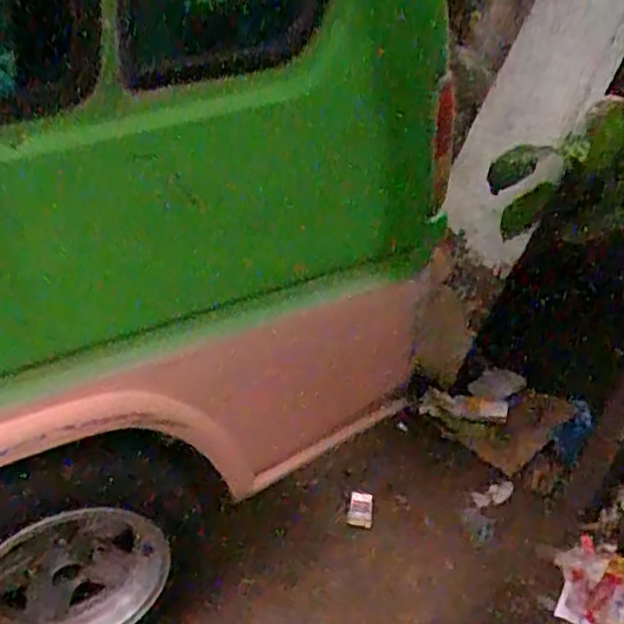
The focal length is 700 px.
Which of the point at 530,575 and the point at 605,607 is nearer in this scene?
the point at 605,607

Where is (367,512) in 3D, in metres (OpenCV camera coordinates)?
(0.133, 0.484, 1.684)

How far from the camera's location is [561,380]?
1.69 m

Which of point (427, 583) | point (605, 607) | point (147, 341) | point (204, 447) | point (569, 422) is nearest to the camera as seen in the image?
point (147, 341)

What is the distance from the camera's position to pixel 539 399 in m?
1.75

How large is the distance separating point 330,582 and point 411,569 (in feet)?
0.63

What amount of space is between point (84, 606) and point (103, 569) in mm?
71

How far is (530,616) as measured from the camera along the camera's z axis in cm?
142.9

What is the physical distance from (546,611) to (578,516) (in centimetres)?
31.3

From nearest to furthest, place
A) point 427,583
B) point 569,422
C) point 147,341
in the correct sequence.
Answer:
point 147,341 < point 427,583 < point 569,422

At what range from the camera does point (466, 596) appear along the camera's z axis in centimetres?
148.9

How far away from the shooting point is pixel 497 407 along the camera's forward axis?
1821mm

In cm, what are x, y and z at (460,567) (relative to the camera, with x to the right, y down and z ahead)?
(32.3, 55.8, 152.7)

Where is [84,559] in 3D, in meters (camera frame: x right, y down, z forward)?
(-0.410, 0.446, 1.250)

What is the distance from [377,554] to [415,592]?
122 millimetres

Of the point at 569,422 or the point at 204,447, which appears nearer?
the point at 204,447

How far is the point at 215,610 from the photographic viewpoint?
1476 millimetres

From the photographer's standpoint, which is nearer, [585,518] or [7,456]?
[7,456]

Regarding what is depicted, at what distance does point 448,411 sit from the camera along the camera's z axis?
75.41 inches

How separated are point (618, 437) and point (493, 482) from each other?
1.123ft

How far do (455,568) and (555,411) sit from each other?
0.47 meters

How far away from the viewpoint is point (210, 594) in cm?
154.1

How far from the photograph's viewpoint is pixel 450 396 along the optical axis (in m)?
1.94
